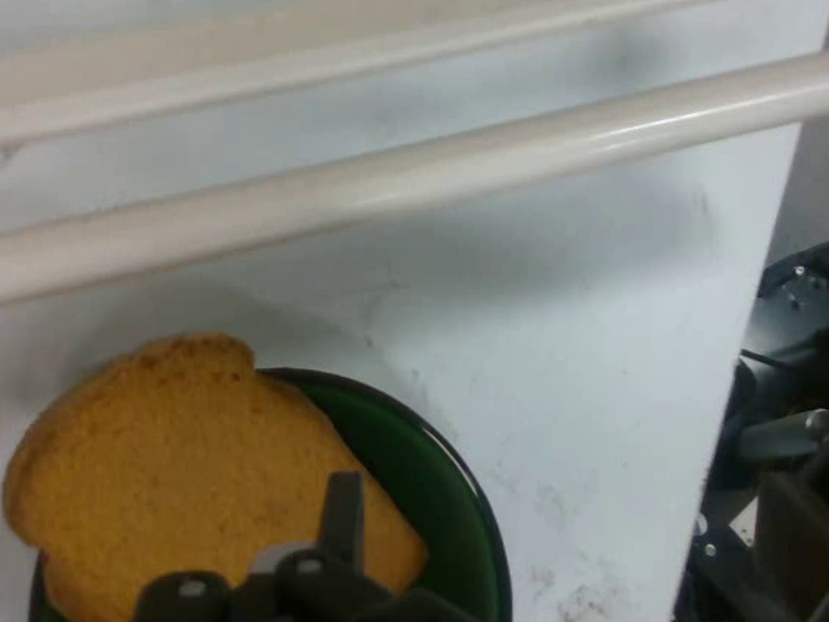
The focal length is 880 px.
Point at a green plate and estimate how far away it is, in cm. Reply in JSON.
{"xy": [437, 495], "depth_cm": 31.9}
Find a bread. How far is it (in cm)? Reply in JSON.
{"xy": [181, 461], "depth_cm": 27.7}
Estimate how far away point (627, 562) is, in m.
0.37
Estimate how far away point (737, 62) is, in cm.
41.5
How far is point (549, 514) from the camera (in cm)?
37.1
